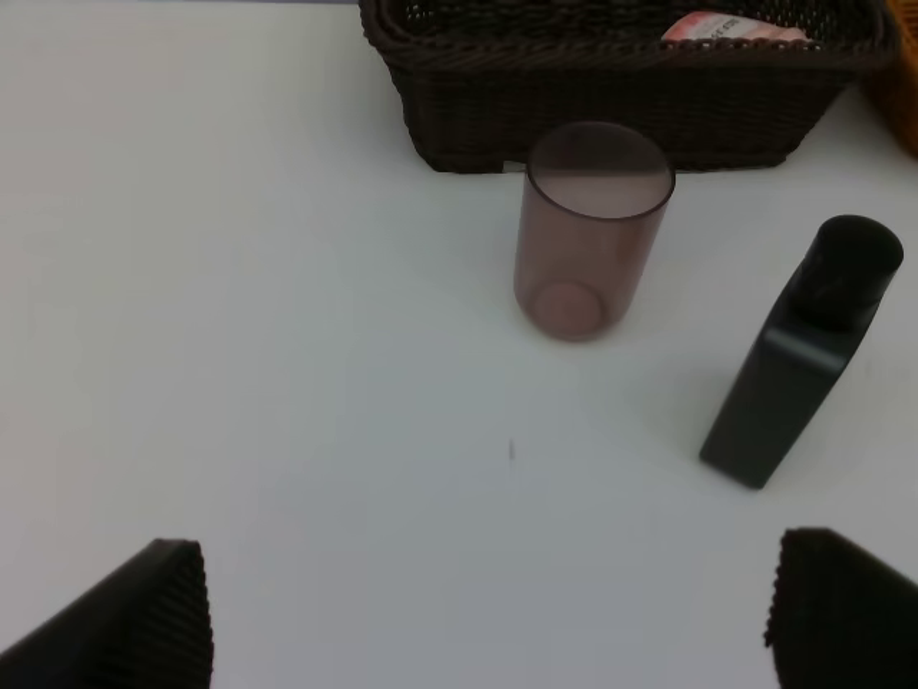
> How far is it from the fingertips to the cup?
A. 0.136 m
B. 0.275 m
B. 0.275 m
